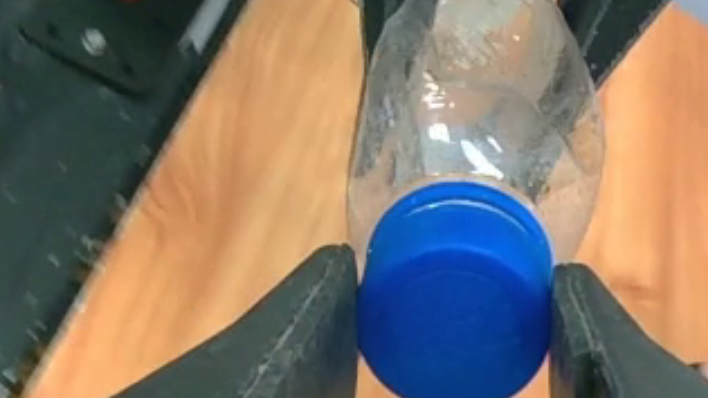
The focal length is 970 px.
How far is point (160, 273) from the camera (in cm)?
44.5
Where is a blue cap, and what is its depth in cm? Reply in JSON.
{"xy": [457, 270], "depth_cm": 13.7}
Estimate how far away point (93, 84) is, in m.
0.477
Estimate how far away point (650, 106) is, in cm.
73.1
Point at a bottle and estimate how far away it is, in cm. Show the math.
Pixel: (477, 156)
Edges: (352, 147), (593, 193)
Span in pixels = √((593 − 352)² + (193 − 147)²) = 245 px
True span ≈ 4.5 cm
Distance = focal length × true span / span in pixels = 970 × 4.5 / 245 = 17.8 cm
